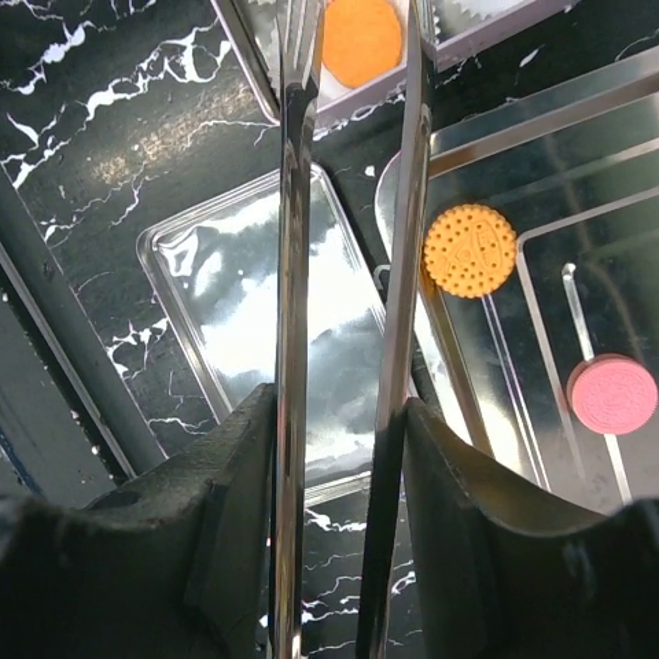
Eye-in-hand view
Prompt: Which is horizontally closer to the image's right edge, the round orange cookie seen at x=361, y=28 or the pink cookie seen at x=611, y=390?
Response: The pink cookie.

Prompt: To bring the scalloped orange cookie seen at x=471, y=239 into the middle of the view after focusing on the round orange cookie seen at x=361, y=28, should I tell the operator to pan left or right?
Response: Right.

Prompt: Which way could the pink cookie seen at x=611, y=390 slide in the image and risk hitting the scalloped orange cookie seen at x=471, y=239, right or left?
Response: Left.

